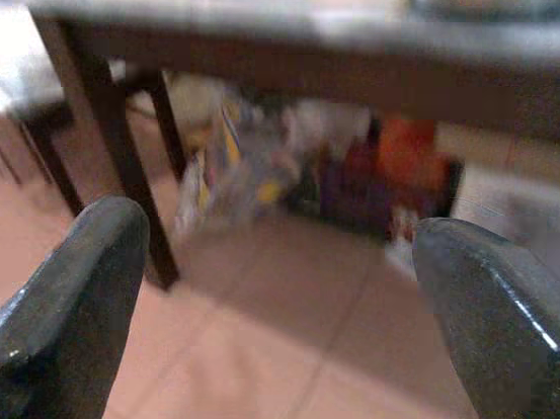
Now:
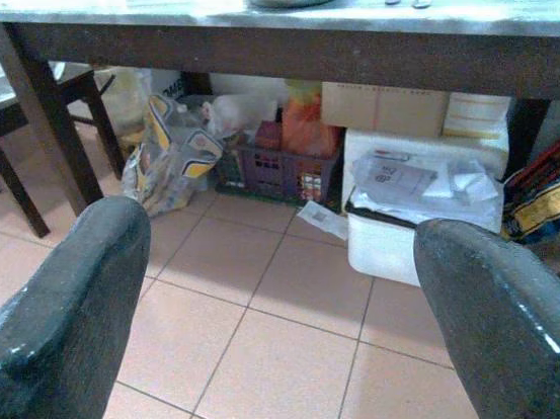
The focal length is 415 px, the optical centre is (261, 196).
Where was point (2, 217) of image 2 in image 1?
[52, 212]
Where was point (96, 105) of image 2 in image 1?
[160, 99]
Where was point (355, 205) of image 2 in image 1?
hidden
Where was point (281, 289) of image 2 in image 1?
[360, 353]
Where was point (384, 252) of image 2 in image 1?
hidden
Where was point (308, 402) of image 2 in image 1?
out of view
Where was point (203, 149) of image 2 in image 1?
[277, 163]
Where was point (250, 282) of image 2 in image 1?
[323, 336]
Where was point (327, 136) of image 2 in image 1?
[435, 165]
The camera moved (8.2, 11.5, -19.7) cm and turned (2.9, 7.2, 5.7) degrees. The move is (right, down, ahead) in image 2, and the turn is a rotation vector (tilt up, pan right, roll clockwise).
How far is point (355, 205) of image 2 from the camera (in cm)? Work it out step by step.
In image 1: hidden, so can't triangulate
Depth by eye ≈ 92.0 cm
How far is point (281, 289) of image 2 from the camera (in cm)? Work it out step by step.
In image 1: (360, 353)
Lens distortion: small
With the camera's turn undone = (360, 353) rotated by (-2.9, -7.2, -5.7) degrees = (324, 365)
Shift in y = 365 - 289 = 76 px
Pixels from centre = 365 - 196 = 169 px
Depth = (focal length * move down - pixels from centre * move ahead) / shift = (415 * 11.5 - 169 * (-19.7)) / 76 = (4772.5 - (-3329.3)) / 76 = 8101.8 / 76 = 106.6 cm
